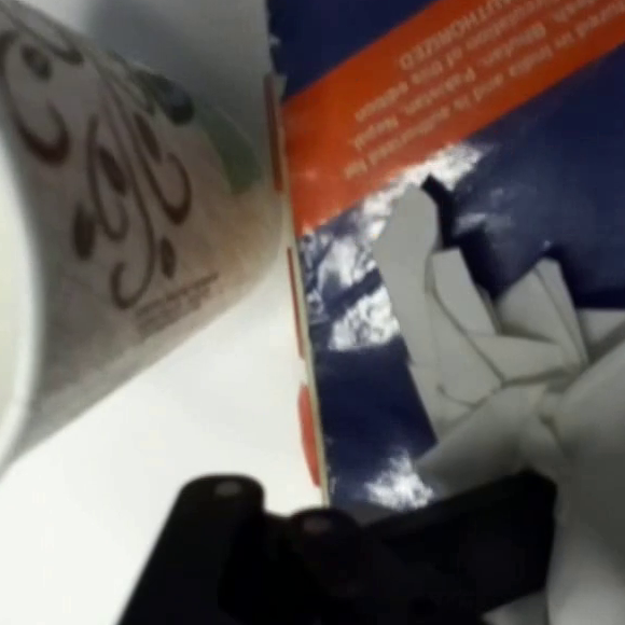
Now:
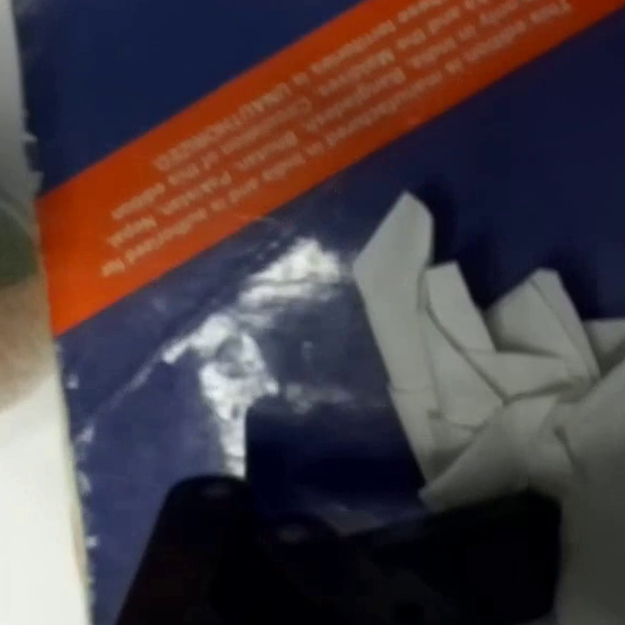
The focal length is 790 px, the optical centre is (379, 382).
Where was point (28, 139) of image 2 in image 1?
[273, 42]
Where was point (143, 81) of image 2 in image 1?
out of view
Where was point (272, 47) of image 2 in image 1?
out of view
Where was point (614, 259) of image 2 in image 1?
out of view
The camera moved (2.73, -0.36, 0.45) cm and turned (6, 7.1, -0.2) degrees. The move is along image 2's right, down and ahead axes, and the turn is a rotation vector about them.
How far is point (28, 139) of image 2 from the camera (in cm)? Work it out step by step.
Match in image 1: (273, 42)
Lens distortion: small
Without the rotation = (273, 42) rotated by (-6, -7.1, 0.2) degrees = (178, 129)
Parallax in x = 178 - 28 = 150 px
Pixels from centre = 178 - 379 = -201 px
Depth = (focal length · move right - pixels from centre · move ahead) / parallax = (790 · 2.73 - (-201) · 0.45) / 150 = (2156.7 - (-90.45)) / 150 = 2247.15 / 150 = 15.0 cm
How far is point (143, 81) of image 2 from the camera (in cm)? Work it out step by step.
Match in image 1: out of view, so can't triangulate
Depth by eye ≈ 14.4 cm
